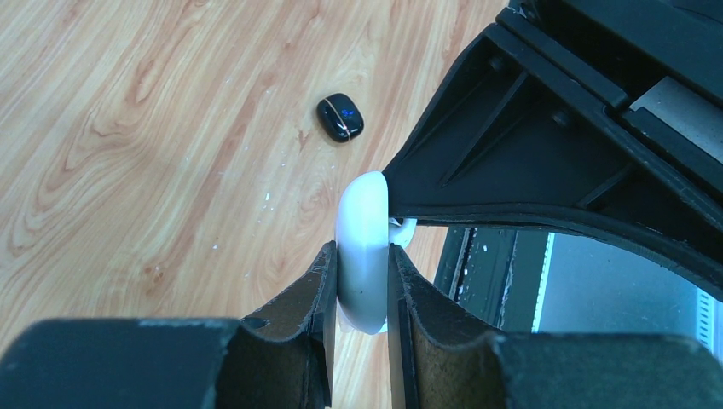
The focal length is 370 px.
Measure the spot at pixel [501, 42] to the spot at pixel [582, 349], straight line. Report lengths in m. approx. 0.104 m
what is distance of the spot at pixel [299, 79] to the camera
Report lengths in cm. approx. 41.5 cm
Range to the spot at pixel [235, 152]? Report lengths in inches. approx. 14.7 in
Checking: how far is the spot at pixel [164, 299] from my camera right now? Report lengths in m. approx. 0.325 m
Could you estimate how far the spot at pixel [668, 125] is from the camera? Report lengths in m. approx. 0.083 m
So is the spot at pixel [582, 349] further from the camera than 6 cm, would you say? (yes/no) no
